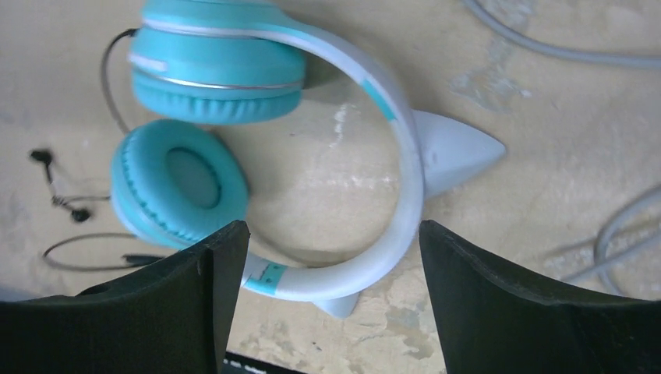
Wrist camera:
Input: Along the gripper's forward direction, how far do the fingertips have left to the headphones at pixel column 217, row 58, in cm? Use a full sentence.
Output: In the pointing direction, the distance still to close between the jaws and the headphones at pixel column 217, row 58 is 5.3 centimetres.
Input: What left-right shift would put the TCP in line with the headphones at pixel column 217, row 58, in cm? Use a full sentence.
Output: The sideways correction needed to align the end effector with the headphones at pixel column 217, row 58 is 4.9 centimetres to the left.
